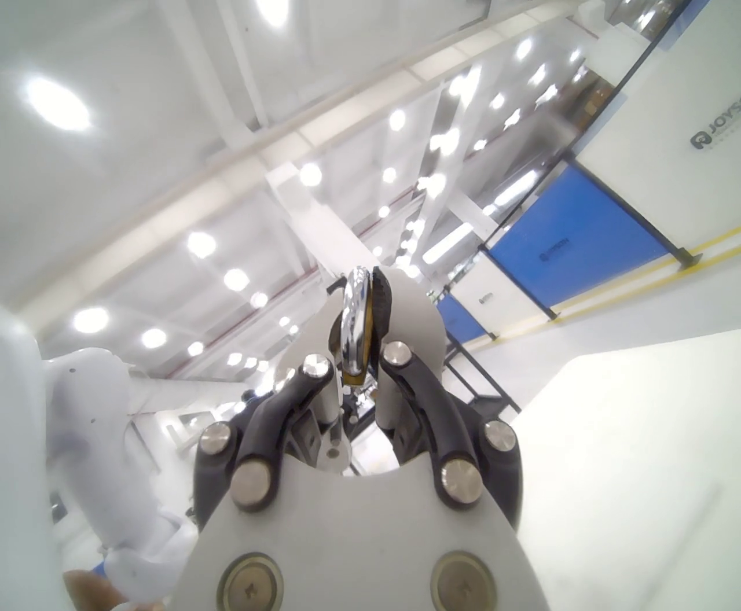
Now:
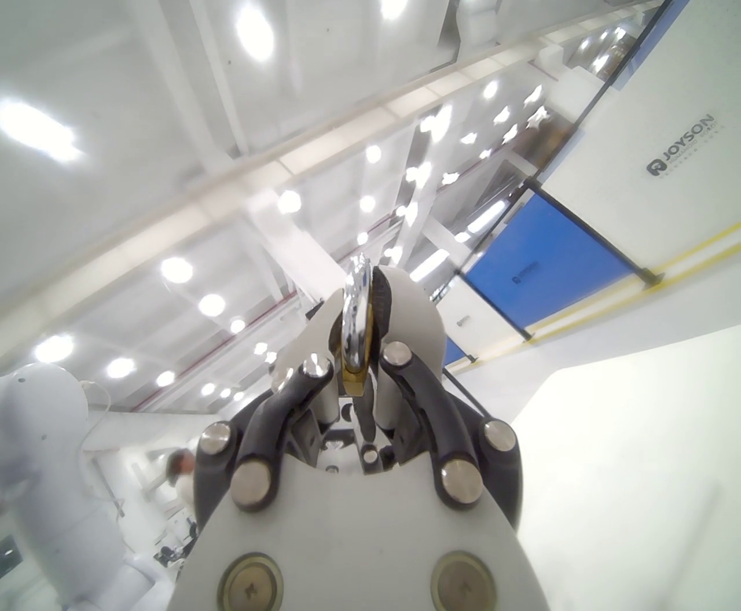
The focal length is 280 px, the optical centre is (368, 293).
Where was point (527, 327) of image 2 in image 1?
[552, 306]
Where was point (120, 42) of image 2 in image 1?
[136, 14]
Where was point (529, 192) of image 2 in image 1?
[562, 163]
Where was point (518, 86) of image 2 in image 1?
[555, 44]
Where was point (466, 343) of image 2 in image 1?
[488, 321]
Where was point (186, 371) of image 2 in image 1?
[214, 341]
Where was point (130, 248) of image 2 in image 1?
[157, 224]
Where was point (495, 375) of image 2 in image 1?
[516, 354]
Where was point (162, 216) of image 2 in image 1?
[186, 192]
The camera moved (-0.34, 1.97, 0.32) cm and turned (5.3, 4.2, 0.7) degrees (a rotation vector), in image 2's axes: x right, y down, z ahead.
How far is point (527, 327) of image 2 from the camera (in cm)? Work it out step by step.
Same point in image 1: (552, 306)
Lens distortion: small
Corrected for the turn = (552, 306) rotated by (-5.3, -4.2, -0.7) degrees = (526, 329)
Parallax in y = 329 - 327 = 2 px, too small to triangulate
Depth ≈ 323.3 cm
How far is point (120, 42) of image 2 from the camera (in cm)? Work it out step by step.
Same point in image 1: (136, 14)
Lens distortion: too large to triangulate
Depth ≈ 244.5 cm
